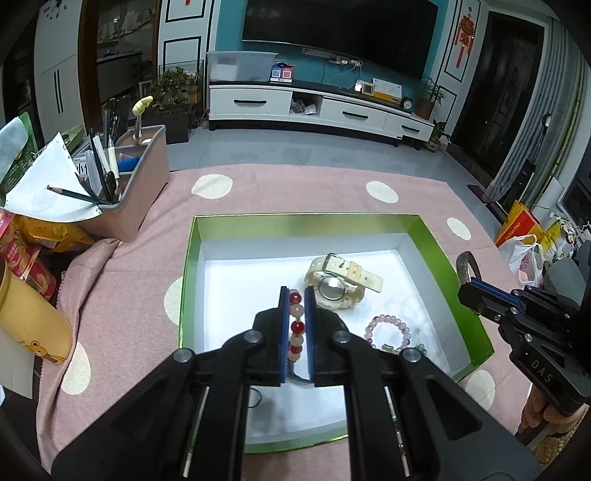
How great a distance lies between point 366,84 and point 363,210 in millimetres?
1886

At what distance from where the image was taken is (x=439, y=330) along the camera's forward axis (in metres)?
0.225

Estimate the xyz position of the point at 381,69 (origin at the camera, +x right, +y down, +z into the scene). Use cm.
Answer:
(79.1, -151.6, 156.2)

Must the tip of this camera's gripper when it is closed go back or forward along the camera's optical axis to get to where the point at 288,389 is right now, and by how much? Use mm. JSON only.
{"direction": "forward", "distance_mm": 44}

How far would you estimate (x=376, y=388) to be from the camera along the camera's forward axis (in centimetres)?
5.3

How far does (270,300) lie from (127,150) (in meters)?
0.312

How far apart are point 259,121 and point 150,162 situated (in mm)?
1518

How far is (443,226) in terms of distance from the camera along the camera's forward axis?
39.4cm

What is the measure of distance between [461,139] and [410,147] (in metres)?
0.990

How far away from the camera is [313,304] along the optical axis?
0.101 m

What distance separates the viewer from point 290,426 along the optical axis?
0.149 meters

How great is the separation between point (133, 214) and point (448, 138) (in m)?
3.008

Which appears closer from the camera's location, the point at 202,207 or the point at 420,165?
the point at 202,207

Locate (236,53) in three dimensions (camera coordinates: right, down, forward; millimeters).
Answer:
(-398, -1233, 1141)

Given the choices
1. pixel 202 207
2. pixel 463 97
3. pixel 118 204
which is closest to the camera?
pixel 118 204

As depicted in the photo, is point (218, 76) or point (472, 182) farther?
point (472, 182)

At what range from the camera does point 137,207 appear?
0.261 m

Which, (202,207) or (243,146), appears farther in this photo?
(243,146)

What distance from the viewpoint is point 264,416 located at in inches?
6.02

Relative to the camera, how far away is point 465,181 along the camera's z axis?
1794mm

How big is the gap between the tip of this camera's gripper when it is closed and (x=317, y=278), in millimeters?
111

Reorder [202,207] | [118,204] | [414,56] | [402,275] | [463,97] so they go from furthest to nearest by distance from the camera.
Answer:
[463,97], [414,56], [202,207], [402,275], [118,204]

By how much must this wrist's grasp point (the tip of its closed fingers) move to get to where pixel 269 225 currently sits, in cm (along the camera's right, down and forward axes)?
(-2.7, -4.4, 10.5)

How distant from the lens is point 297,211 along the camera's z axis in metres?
0.354

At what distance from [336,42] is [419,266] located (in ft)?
6.339

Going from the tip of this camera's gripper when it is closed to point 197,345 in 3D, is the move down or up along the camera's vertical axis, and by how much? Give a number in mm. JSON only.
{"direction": "down", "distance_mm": 61}

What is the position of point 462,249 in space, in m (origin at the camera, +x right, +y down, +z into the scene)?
(0.328, 0.029, 0.357)
